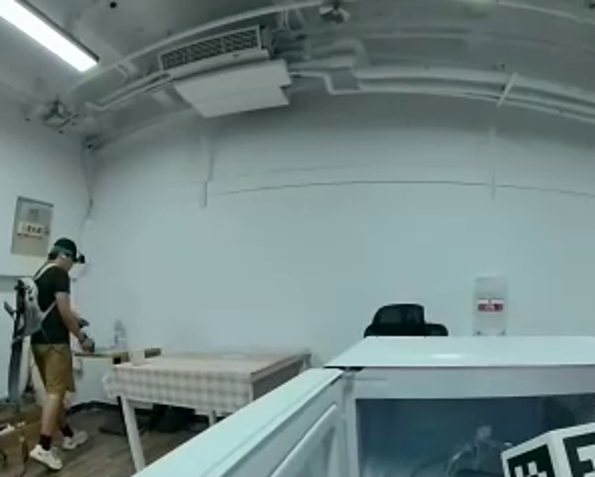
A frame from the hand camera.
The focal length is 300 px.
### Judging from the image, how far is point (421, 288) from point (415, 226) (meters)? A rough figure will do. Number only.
0.5

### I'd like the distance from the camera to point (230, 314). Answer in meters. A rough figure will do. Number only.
2.8

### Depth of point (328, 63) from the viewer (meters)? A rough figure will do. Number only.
2.3

